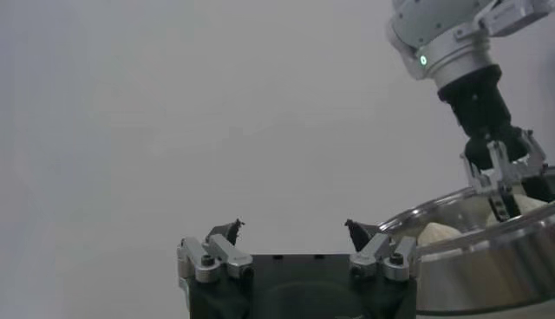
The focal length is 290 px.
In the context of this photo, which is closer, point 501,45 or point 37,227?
point 37,227

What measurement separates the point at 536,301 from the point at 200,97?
2.288 ft

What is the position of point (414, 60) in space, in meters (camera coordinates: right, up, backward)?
(0.177, 0.134, -0.367)

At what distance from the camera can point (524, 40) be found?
89.5 cm

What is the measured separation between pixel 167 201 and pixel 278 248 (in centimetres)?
28.7

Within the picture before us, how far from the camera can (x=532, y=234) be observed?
247 mm

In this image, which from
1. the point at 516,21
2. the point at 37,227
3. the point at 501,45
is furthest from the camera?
the point at 501,45

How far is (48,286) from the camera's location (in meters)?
0.629

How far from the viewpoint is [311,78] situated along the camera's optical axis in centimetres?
76.7

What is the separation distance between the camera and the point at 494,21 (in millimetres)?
302

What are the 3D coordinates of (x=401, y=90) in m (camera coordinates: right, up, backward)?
(0.348, 0.206, -0.796)

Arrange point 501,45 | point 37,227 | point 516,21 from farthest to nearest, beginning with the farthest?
1. point 501,45
2. point 37,227
3. point 516,21

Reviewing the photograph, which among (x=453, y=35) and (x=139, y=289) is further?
(x=139, y=289)

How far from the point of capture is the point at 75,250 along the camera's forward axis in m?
0.645

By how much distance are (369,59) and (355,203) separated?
0.402 meters

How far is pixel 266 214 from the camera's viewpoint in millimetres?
698

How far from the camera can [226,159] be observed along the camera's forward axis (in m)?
0.710

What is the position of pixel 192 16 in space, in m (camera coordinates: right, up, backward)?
(-0.222, 0.389, -0.747)

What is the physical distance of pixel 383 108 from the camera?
78.0cm

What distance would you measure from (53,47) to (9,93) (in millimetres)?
145

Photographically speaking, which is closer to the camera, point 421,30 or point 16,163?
point 421,30

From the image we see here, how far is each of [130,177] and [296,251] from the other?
434 millimetres

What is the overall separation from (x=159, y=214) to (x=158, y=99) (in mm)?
284
